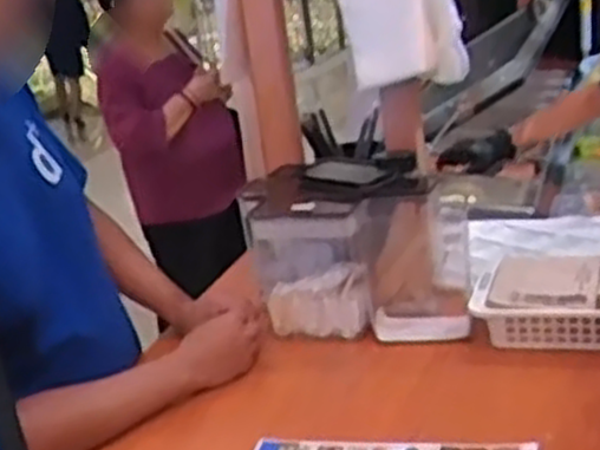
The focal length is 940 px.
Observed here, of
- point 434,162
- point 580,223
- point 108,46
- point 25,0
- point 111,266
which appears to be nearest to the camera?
point 25,0

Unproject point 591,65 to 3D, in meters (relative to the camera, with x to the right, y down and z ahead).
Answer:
(0.823, -0.451, 2.649)

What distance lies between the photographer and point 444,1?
4.192 ft

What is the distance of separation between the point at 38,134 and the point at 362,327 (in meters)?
0.473

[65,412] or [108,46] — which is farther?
[108,46]

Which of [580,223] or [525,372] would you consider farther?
[580,223]

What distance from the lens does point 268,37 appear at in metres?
1.341

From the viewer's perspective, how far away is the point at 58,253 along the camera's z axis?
111.4 cm

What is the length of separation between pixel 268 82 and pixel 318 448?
1.922 ft

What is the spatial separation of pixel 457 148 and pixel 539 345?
85.8 cm

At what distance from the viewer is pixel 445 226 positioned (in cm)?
142.6

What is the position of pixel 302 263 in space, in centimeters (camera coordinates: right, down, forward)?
(0.4, 5.3, 127.4)

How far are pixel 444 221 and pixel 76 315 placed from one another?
1.969 ft

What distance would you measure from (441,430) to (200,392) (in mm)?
275

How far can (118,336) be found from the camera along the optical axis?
1158mm

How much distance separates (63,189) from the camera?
1.156 meters

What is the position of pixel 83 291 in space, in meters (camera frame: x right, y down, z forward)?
(-0.261, 0.080, 1.135)

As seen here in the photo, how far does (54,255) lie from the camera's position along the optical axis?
3.629ft

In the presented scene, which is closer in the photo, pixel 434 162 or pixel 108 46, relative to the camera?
pixel 434 162

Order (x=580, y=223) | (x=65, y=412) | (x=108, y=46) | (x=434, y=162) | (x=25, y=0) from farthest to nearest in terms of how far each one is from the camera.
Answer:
1. (x=108, y=46)
2. (x=434, y=162)
3. (x=580, y=223)
4. (x=25, y=0)
5. (x=65, y=412)

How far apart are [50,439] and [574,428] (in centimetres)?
55.3

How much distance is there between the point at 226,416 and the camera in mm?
1073

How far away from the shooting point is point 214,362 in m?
1.138
